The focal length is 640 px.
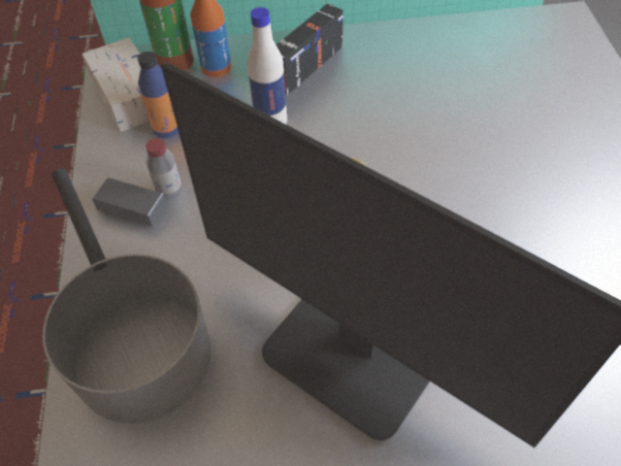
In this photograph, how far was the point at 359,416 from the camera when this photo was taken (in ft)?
2.787

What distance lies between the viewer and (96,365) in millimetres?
908

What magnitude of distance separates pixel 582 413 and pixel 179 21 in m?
0.940

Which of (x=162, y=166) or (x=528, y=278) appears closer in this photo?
(x=528, y=278)

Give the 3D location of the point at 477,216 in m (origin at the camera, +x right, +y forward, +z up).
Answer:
(0.274, 1.051, 0.028)

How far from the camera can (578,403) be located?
86.4 centimetres

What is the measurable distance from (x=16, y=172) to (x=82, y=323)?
1.484 metres

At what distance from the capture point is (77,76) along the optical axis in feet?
8.133

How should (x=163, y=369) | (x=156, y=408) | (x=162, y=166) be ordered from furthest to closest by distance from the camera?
(x=162, y=166) → (x=163, y=369) → (x=156, y=408)

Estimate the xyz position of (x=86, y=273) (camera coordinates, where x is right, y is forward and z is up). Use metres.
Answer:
(-0.305, 0.874, -0.055)

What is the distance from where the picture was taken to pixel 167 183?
3.454 ft

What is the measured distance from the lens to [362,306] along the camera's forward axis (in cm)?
77.8

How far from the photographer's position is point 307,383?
2.881ft

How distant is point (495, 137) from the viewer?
3.781ft

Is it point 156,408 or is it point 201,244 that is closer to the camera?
point 156,408

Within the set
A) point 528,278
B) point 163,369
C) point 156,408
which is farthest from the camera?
point 163,369

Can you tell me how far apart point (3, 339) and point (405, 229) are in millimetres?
1581

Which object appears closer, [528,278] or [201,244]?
[528,278]

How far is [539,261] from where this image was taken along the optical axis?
0.528 m

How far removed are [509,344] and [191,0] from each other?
3.794ft

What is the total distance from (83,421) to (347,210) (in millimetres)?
491

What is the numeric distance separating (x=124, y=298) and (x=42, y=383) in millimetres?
962

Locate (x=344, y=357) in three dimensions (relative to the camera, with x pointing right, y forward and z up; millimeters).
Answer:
(48, 899, -175)
